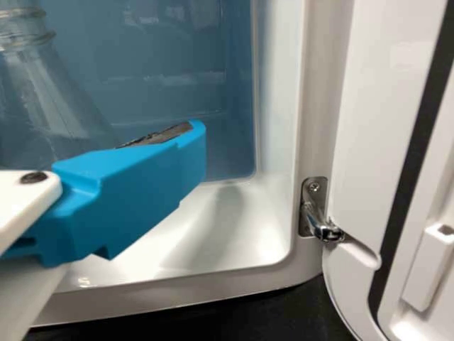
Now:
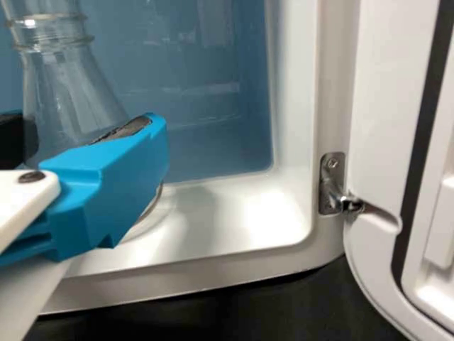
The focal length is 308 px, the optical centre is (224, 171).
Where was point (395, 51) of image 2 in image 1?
[384, 85]
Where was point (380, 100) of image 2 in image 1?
[366, 133]
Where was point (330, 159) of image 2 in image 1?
[311, 183]
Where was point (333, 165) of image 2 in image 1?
[315, 189]
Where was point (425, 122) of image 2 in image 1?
[412, 165]
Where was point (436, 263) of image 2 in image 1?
[413, 305]
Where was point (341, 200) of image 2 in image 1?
[321, 229]
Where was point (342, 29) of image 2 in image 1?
[330, 52]
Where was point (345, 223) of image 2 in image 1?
[325, 249]
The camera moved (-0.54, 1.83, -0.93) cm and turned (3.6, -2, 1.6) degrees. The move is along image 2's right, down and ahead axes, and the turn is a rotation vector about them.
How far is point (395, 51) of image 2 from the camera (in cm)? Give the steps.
In image 1: (384, 85)
Lens distortion: small
Without the rotation = (384, 85) rotated by (-3.6, 2, -1.6) degrees = (393, 100)
Shift in y = 100 - 51 = 49 px
Pixels from centre = 100 - 171 = -71 px
Depth = (focal length * move down - pixels from centre * move ahead) / shift = (308 * 1.83 - (-71) * (-0.93)) / 49 = (563.64 - 66.03) / 49 = 497.61 / 49 = 10.2 cm
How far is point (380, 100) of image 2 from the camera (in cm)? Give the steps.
In image 1: (366, 133)
Lens distortion: small
Without the rotation = (366, 133) rotated by (-3.6, 2, -1.6) degrees = (377, 148)
Shift in y = 148 - 100 = 48 px
Pixels from centre = 148 - 171 = -23 px
Depth = (focal length * move down - pixels from centre * move ahead) / shift = (308 * 1.83 - (-23) * (-0.93)) / 48 = (563.64 - 21.39) / 48 = 542.25 / 48 = 11.3 cm
